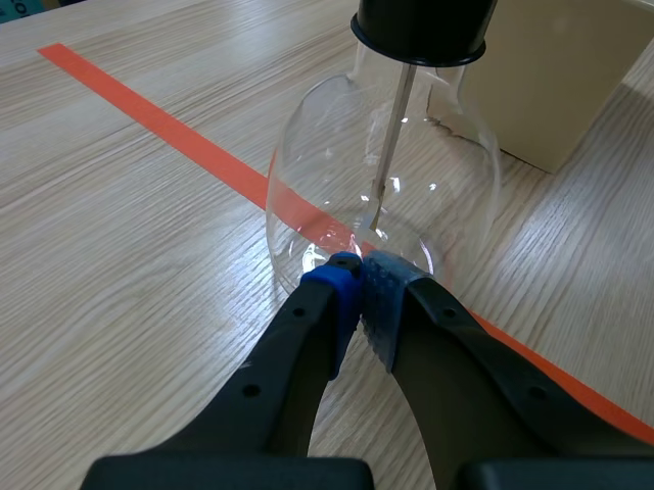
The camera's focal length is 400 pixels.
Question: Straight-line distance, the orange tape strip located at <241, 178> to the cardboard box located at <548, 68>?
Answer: 18.8 centimeters

